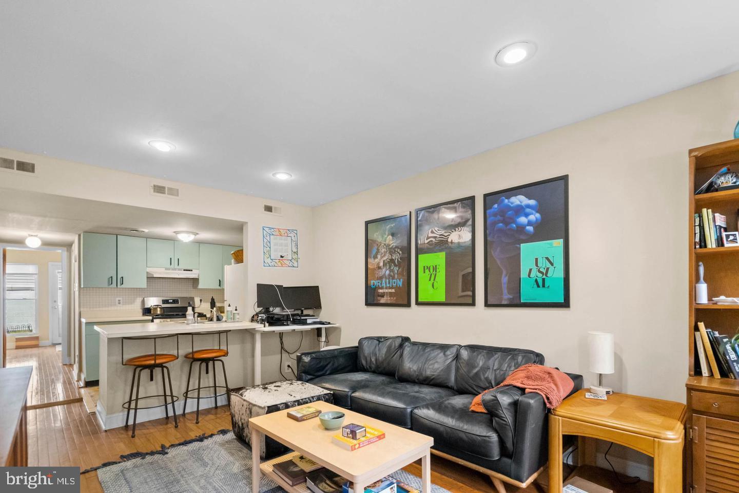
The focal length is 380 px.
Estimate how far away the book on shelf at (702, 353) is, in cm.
213.7
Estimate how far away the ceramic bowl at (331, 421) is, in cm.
231.2
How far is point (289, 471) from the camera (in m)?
2.303
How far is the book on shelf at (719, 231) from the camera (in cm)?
217.4
